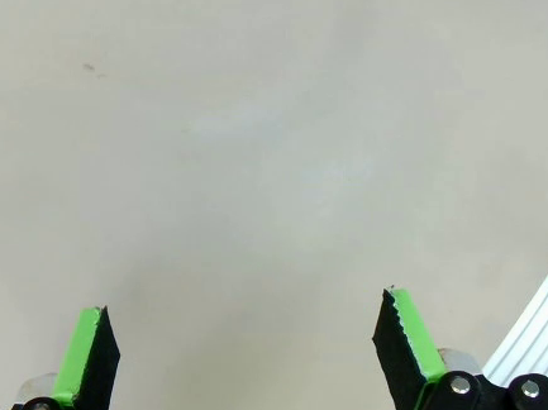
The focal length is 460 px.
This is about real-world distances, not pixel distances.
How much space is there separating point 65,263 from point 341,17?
0.991 feet

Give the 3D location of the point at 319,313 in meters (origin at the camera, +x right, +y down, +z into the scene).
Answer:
(0.038, 0.086, 0.361)

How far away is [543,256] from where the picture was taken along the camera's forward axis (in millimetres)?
388

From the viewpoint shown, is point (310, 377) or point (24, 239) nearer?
point (24, 239)

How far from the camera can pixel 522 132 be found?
1.252ft

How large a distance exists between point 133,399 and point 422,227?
0.278 meters

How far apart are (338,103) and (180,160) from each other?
133mm

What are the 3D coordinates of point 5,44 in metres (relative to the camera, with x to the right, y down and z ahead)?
(-0.224, -0.137, 0.325)

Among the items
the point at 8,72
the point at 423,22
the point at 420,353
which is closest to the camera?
the point at 420,353

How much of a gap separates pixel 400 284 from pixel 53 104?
0.319 meters

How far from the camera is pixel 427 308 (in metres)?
0.373

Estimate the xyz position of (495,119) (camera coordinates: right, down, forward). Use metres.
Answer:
(0.201, -0.075, 0.377)

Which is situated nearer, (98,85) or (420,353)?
(420,353)

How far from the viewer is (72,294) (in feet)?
1.106

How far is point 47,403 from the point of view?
0.319 feet

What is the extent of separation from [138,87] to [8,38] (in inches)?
5.07

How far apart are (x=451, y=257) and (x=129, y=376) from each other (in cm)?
28.6

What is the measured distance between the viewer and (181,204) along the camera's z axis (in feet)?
1.136

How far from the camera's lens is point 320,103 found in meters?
0.357

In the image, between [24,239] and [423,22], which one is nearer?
[24,239]

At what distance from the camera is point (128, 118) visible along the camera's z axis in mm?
340

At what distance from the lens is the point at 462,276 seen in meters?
0.377

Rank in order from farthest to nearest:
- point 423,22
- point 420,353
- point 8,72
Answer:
point 423,22 > point 8,72 > point 420,353
